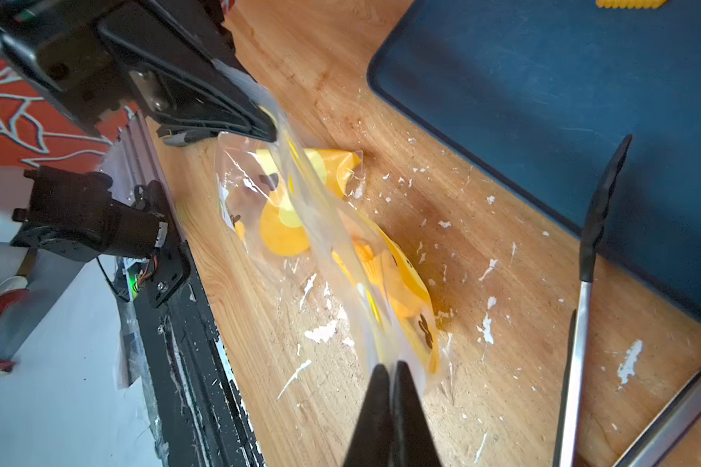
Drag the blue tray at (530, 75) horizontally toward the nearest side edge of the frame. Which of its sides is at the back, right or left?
Left
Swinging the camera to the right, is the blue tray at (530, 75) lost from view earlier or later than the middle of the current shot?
Later
